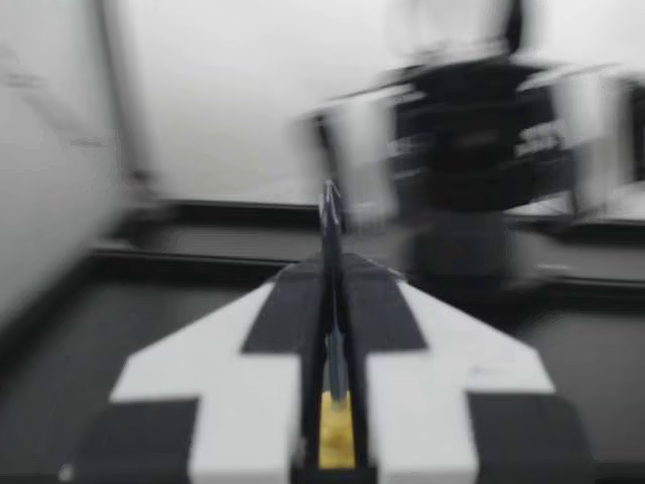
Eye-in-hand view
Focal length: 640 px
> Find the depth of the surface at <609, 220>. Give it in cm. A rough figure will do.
79
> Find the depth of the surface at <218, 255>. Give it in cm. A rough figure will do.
75
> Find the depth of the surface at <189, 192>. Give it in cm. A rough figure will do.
90
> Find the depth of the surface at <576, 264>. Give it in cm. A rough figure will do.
70
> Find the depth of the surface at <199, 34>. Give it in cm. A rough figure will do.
80
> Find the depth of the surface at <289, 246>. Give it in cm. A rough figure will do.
77
